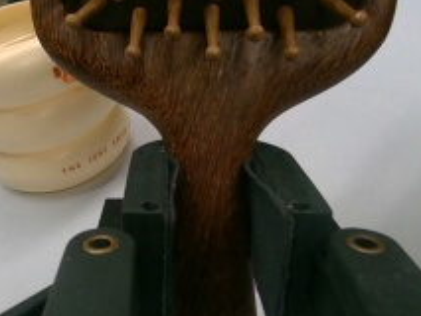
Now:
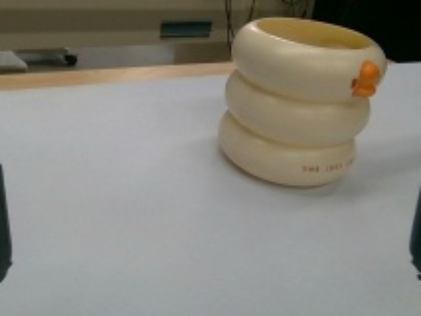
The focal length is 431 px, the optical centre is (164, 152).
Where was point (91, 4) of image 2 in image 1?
out of view
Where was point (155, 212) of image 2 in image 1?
out of view
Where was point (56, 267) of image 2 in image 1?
out of view
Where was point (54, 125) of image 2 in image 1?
out of view
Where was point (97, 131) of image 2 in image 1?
out of view
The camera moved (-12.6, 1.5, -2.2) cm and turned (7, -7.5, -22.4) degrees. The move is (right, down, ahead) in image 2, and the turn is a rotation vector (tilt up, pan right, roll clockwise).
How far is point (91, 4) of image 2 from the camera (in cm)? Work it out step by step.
Same point in image 1: out of view, so can't triangulate
Estimated depth ≈ 142.6 cm
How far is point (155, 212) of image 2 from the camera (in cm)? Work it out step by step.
Same point in image 1: out of view, so can't triangulate
Estimated depth ≈ 26.6 cm
